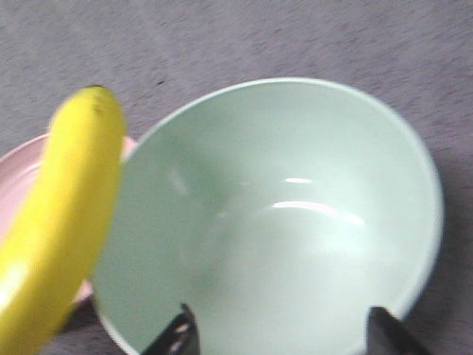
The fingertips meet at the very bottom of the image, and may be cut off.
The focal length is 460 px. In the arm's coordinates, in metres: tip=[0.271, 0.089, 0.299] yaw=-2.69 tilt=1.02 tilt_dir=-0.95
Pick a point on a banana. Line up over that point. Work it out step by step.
Banana: at (44, 235)
Spot straight below the gripper: below the picture
Gap right in the picture ~ -0.110 m
Gap up in the picture ~ 0.071 m
Picture right, in the arm's axes = (cos(yaw), sin(yaw)) = (cos(-2.69), sin(-2.69)) = (-0.900, -0.436)
Picture up, in the arm's axes = (-sin(yaw), cos(yaw)) = (0.436, -0.900)
Move = gap right * picture right + gap up * picture up = -0.110 * (-0.900, -0.436) + 0.071 * (0.436, -0.900) = (0.130, -0.016) m
New position = tip + move = (0.271, 0.089) + (0.130, -0.016) = (0.401, 0.073) m
Length of the move = sqrt(0.130**2 + (-0.016)**2) = 0.131 m
Lined up before the move (within 0.02 m)? 0.131 >= 0.02, so no
